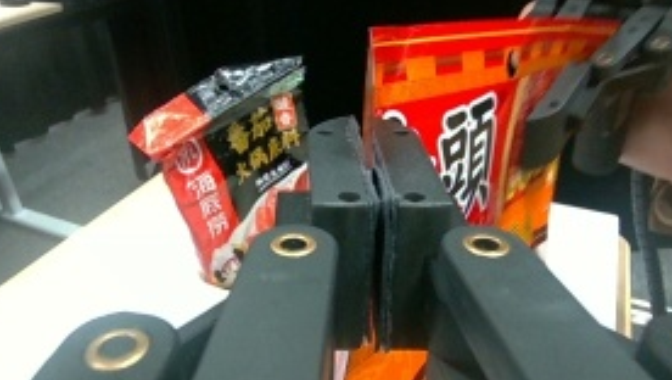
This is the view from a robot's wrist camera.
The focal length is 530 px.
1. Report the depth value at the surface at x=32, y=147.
2.326 m
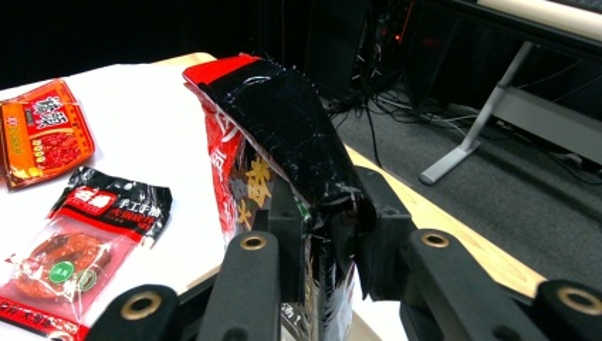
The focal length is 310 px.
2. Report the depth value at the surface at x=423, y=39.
1.650 m
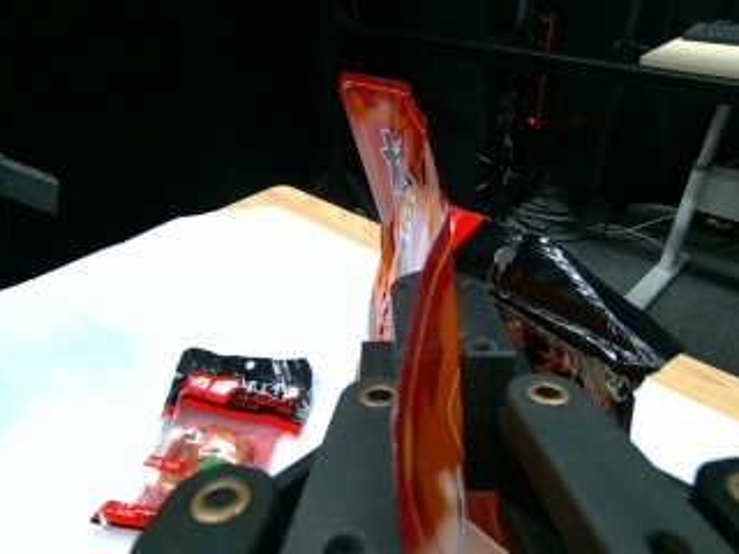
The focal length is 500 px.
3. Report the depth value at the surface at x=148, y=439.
0.386 m
